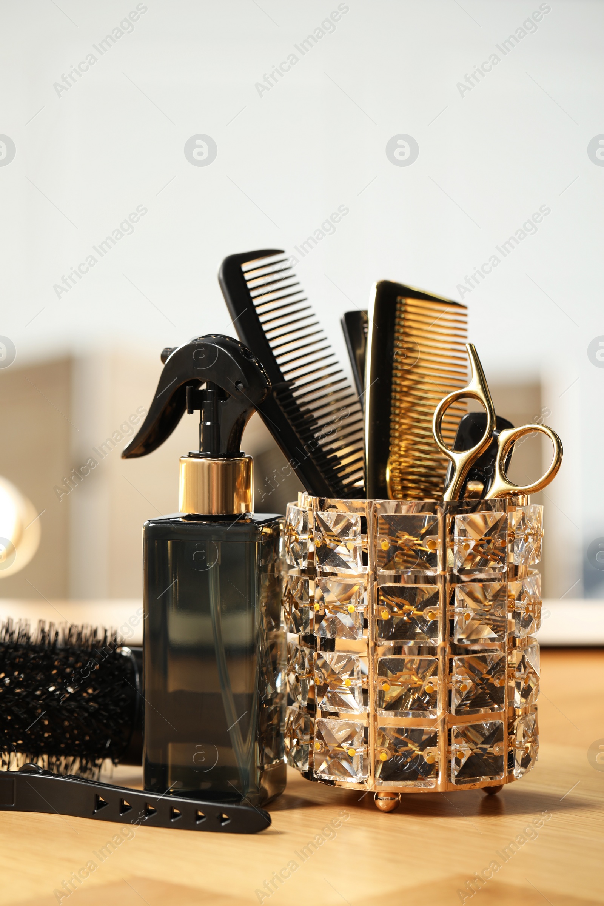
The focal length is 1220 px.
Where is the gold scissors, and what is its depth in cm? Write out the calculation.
Position in the image: (481, 447)
Edge pixels: (466, 343), (523, 494)
Apparent size = √((523 − 466)² + (494 − 343)²) = 161 px
Actual size ≈ 5.7 cm
Distance = focal length × actual size / apparent size = 1220 × 5.7 / 161 = 43.2 cm
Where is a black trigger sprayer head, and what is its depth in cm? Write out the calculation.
Position in the image: (217, 420)
Edge pixels: (207, 335), (207, 513)
Apparent size = 513 − 335 = 178 px
Actual size ≈ 6.5 cm
Distance = focal length × actual size / apparent size = 1220 × 6.5 / 178 = 44.6 cm
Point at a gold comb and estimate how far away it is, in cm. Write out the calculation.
Position in the image: (410, 389)
Edge pixels: (403, 499), (418, 291)
Apparent size = √((418 − 403)² + (499 − 291)²) = 209 px
Actual size ≈ 7.8 cm
Distance = focal length × actual size / apparent size = 1220 × 7.8 / 209 = 45.5 cm
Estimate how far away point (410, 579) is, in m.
0.424
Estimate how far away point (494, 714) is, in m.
0.434
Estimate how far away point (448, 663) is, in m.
0.425
